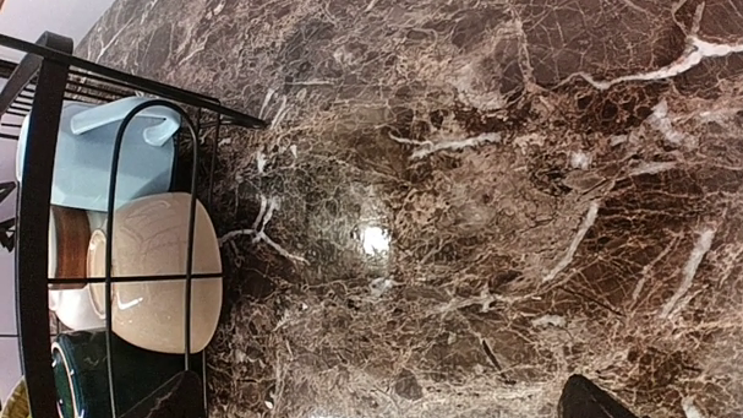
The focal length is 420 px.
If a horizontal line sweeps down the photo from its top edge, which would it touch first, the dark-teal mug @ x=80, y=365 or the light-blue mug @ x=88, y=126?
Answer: The light-blue mug
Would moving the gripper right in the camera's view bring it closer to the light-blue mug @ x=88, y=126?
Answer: No
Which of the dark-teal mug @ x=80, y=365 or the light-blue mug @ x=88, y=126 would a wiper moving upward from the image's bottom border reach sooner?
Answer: The dark-teal mug
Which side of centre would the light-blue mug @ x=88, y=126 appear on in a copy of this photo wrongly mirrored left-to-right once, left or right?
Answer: Right
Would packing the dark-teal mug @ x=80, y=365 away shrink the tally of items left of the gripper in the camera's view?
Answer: Yes
